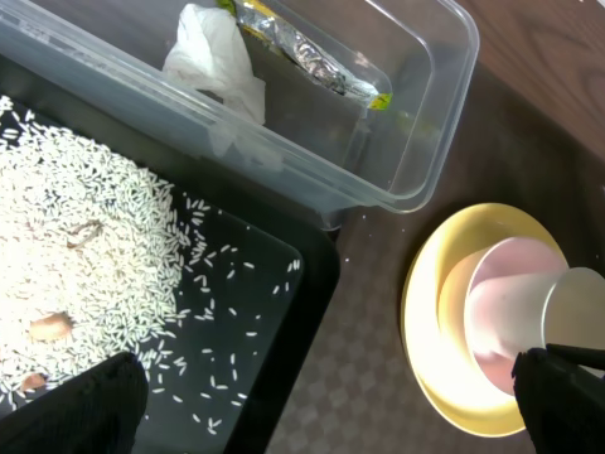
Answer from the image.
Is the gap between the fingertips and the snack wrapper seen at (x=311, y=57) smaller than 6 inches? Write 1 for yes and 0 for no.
0
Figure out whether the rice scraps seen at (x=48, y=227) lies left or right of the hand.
Left
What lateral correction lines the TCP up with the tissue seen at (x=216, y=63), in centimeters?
Left 6.8 centimeters
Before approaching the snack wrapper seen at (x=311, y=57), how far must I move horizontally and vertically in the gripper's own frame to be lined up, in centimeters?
Left 0.9 centimeters and up 5.6 centimeters
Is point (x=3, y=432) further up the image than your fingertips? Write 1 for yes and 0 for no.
0
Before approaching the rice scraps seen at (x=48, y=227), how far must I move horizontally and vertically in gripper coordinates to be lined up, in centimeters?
Left 15.9 centimeters and down 2.9 centimeters
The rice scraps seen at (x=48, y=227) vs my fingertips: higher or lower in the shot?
Higher
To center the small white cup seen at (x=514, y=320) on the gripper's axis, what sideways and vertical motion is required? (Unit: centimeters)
Right 12.8 centimeters and down 10.6 centimeters
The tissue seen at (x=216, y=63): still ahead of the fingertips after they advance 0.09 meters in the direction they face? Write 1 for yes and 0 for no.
1
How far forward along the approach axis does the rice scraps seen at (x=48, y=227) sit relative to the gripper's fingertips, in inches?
5.4 inches
